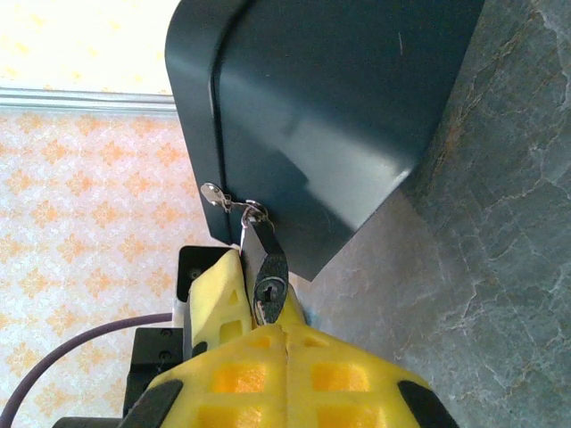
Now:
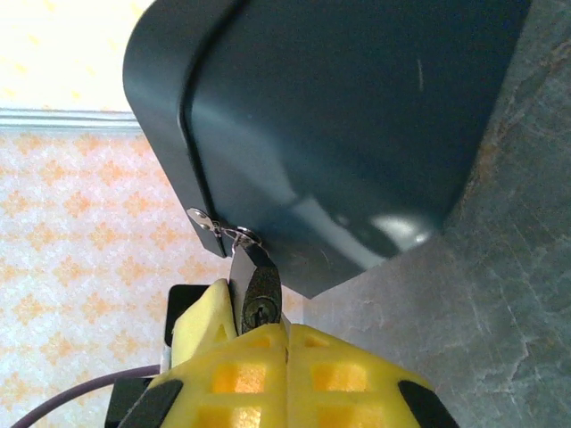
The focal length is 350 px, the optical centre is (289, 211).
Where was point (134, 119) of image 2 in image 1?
[134, 100]
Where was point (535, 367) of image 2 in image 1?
[481, 303]
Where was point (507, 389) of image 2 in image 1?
[460, 324]
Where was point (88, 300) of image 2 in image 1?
[92, 275]
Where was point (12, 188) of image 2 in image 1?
[16, 166]
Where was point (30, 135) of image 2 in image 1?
[32, 114]
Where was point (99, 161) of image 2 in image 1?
[100, 142]
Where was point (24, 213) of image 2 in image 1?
[28, 191]
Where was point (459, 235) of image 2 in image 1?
[430, 203]
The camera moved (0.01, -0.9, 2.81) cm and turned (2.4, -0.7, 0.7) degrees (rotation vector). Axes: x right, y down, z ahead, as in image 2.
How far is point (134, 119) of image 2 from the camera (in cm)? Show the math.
In image 1: (134, 100)
Lens distortion: small
Without the rotation = (134, 100) rotated by (-2.4, 0.7, -0.7) degrees = (140, 118)
Shift in x = 140 - 134 = 6 px, too small to triangulate
Depth ≈ 77.5 cm
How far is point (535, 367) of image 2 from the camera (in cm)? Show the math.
In image 1: (481, 303)
Lens distortion: small
Without the rotation = (481, 303) rotated by (-2.4, 0.7, -0.7) degrees = (490, 317)
Shift in y = 317 - 367 = -50 px
Pixels from centre = 317 - 211 = 106 px
Depth = (focal length * move down - pixels from centre * move ahead) / shift = (350 * (-0.9) - 106 * 2.81) / (-50) = (-315 - 297.86) / (-50) = -612.86 / (-50) = 12.3 cm
